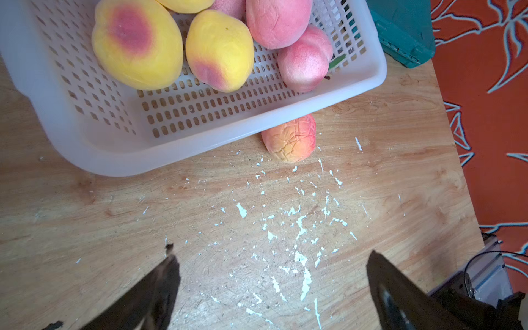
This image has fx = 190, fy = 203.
Query: State whether the basket located at x=121, y=131 lies to the right or left of the orange-pink peach located at x=303, y=60 as seen in the image.
Result: left
Query: Taking the basket located at x=121, y=131 as reference, does the pink peach located at x=290, y=139 lie to the right or left of it in the picture?
Result: right
Query: Relative to the basket located at x=121, y=131, how far left/right, up/down and forward/back is the yellow peach located at x=136, y=35, using the camera's directions?
Result: right: 0.018m / up: 0.077m / back: 0.007m
Query: Okay, so there's the orange-pink peach located at x=303, y=60. Is the basket located at x=121, y=131 farther from the camera than that, or closer?
Result: closer
Query: The pink peach located at x=290, y=139 doesn't move. Which direction in the frame, up or down, does the orange-pink peach located at x=303, y=60 have to travel to reach it?
Result: down
Query: Is 0.09m of forward travel enough to carry the fingertips beyond the point where they line up with the pink peach located at x=290, y=139? Return a boolean.
Result: false
